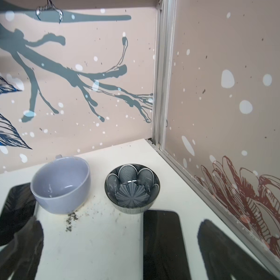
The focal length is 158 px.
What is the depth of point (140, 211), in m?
0.289
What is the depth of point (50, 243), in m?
0.291
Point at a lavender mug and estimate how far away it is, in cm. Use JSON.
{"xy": [61, 186], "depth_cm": 37.7}
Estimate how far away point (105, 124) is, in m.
0.533
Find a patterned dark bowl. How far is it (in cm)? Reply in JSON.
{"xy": [131, 189], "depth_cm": 36.5}
